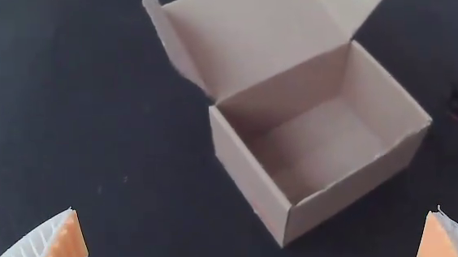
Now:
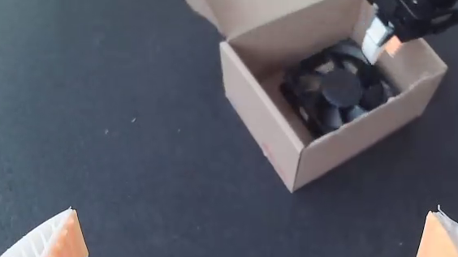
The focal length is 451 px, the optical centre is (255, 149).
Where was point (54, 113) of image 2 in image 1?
[50, 171]
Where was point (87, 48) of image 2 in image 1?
[80, 107]
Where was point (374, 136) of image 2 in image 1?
[361, 191]
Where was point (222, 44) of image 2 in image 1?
[210, 107]
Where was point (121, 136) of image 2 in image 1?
[115, 196]
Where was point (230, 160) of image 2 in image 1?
[221, 219]
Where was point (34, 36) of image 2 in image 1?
[28, 92]
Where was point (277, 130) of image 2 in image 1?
[265, 190]
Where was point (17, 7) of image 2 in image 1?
[10, 62]
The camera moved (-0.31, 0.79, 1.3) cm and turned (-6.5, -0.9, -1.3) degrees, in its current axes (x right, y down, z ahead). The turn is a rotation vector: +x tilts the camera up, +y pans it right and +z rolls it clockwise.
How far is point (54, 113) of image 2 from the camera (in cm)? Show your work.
Match in image 1: (50, 171)
Lens distortion: too large to triangulate
Depth by eye: about 46.9 cm
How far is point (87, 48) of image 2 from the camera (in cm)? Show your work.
Match in image 1: (80, 107)
Lens distortion: too large to triangulate
Depth by eye: about 51.1 cm
